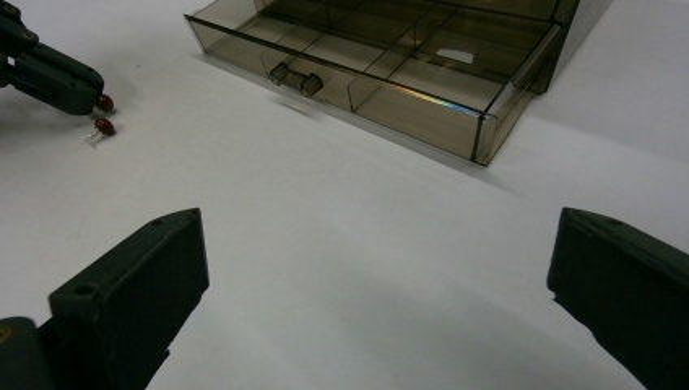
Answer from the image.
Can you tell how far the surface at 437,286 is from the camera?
5.2 in.
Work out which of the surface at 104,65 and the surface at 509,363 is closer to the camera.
The surface at 509,363.
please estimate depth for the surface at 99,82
8.9 in.
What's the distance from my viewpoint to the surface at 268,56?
8.3 in.
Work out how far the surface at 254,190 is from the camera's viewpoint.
6.9 in.
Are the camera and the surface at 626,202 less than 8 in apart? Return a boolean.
True
